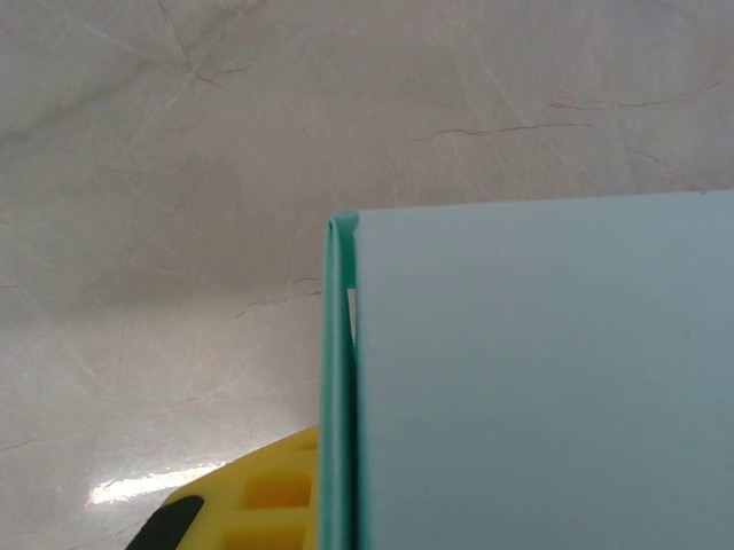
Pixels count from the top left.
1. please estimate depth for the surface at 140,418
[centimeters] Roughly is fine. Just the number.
13
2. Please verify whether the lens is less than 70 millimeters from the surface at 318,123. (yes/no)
no
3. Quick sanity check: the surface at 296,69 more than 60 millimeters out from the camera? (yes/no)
yes
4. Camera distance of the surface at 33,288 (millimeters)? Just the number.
111
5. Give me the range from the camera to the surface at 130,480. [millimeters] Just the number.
128
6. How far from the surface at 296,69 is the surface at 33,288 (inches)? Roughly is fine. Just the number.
3
